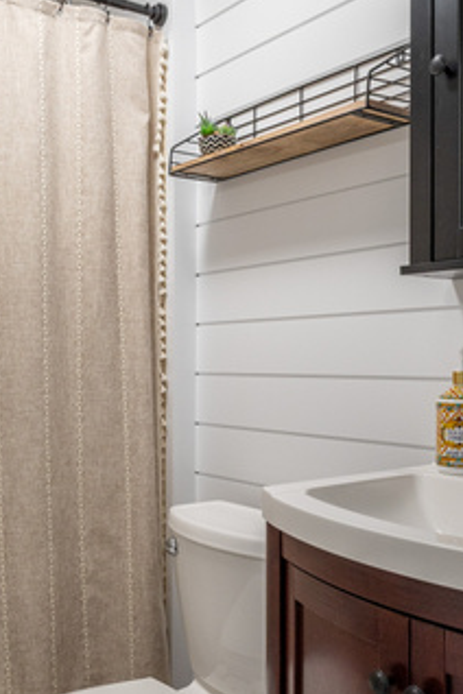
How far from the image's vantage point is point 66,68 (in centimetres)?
189

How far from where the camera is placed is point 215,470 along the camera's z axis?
6.60ft

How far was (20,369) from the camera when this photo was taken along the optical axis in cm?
179

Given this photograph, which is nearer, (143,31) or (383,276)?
(383,276)

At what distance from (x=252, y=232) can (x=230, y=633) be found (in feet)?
3.04

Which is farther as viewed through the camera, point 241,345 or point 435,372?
point 241,345

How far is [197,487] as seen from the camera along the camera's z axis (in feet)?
6.81

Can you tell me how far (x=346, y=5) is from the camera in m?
1.64

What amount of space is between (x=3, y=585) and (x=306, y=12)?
1460 mm

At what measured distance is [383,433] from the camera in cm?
155

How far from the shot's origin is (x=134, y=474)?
6.41 ft

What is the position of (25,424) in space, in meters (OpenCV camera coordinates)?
(-0.48, 0.18, 1.78)

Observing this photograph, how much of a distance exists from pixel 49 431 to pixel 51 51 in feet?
3.00

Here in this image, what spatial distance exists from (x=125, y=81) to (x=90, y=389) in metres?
0.79

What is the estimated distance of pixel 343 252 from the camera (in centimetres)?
164

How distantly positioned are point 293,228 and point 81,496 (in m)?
0.82

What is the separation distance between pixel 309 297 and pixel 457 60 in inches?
24.3

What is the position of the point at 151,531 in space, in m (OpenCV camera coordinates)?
(-0.21, 0.48, 1.98)

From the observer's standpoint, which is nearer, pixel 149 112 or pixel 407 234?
pixel 407 234

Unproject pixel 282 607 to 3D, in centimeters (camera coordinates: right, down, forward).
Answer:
(7, 36, 105)

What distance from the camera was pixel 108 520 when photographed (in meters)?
1.91
